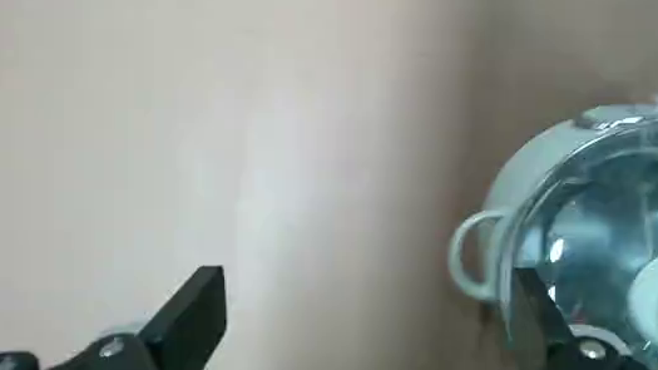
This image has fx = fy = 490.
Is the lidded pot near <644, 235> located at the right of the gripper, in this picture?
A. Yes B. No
A
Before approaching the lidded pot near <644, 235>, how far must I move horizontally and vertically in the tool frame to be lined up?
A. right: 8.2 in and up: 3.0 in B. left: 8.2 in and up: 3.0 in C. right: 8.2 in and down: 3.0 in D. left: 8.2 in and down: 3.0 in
C
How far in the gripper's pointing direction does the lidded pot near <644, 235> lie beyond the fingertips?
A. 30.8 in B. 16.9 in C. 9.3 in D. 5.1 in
C
